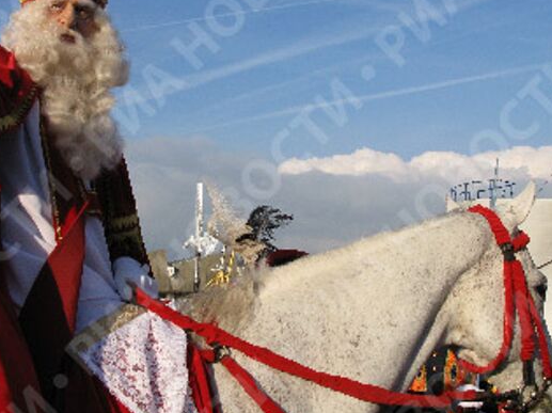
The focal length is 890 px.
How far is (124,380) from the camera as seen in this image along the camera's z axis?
9.41 ft

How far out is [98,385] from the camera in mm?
2875

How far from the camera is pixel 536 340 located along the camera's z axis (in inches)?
136

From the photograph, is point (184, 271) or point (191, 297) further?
point (184, 271)

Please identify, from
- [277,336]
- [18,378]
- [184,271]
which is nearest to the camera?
[18,378]

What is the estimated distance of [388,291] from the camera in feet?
10.8

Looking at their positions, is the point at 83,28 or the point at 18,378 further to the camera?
the point at 83,28

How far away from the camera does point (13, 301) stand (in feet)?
9.60

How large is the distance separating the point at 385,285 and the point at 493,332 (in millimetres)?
459

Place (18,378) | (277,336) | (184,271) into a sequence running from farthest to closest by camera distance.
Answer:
(184,271) > (277,336) > (18,378)

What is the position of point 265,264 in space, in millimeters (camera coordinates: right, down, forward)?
(-42, 223, 3454)

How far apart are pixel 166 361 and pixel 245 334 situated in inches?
13.3

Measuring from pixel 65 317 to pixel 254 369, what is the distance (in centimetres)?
67

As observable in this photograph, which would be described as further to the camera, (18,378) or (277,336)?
(277,336)

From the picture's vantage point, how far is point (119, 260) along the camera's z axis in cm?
346

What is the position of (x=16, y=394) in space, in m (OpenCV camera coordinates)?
(-0.78, 0.57, 2.68)

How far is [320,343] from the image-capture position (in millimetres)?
3223

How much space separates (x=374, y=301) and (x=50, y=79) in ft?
4.65

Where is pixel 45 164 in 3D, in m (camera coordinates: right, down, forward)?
(-0.79, -0.14, 3.02)

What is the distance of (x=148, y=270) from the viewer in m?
3.68

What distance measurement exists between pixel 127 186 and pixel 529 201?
64.4 inches

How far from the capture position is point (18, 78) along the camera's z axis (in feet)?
9.54

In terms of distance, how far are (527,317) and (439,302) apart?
338 mm
